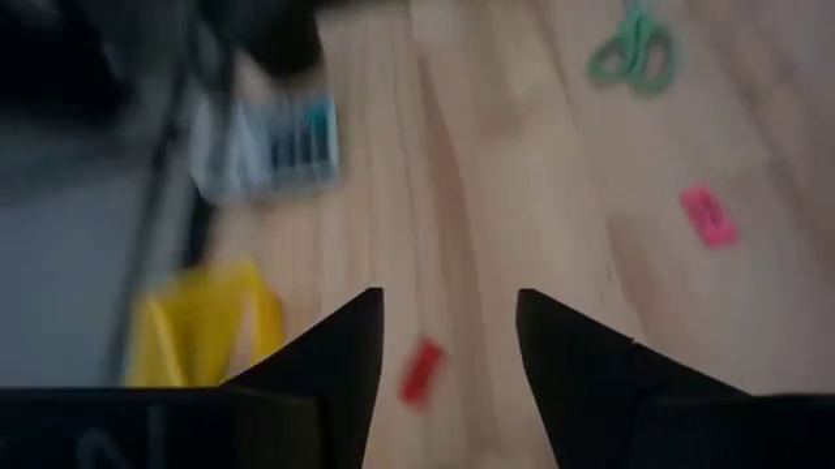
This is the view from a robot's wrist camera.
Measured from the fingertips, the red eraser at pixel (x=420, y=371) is 241 millimetres away.
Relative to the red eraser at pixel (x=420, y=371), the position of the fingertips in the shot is higher.
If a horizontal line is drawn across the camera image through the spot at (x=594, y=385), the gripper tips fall above it.
